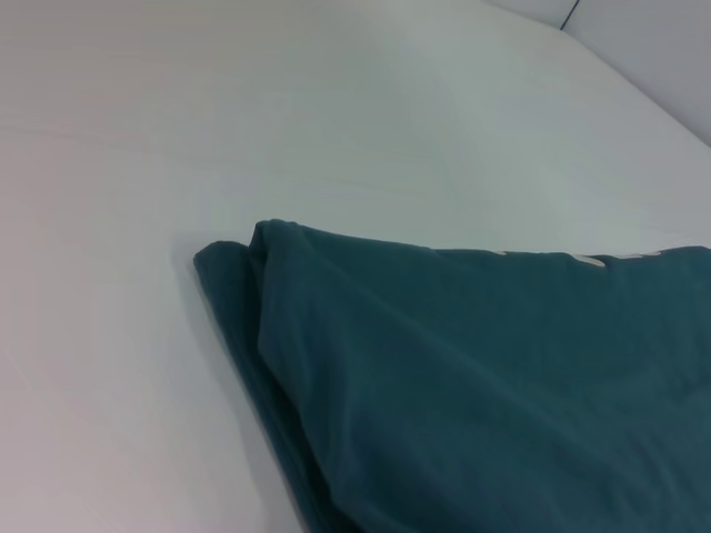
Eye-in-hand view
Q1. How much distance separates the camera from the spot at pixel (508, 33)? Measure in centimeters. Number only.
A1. 98.6

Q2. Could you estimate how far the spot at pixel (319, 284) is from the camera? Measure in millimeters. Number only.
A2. 332

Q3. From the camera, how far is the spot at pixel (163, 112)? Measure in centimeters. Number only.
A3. 40.8

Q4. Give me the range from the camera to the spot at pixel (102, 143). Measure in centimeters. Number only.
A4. 35.7

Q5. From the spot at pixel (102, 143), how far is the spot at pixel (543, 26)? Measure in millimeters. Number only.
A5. 977

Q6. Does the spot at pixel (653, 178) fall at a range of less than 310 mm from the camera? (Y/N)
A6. N

